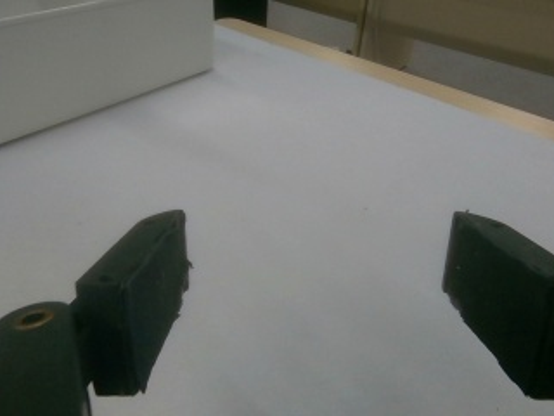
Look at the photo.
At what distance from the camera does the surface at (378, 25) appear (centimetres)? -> Maybe 170.5 cm.
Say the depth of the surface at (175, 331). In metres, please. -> Approximately 0.200 m.
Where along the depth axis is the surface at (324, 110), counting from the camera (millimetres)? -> Maybe 386 mm.
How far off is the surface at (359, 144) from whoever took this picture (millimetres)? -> Depth: 339 mm.
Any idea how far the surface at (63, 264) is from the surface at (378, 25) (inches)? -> Looks like 71.3 in.
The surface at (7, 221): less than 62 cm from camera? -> yes
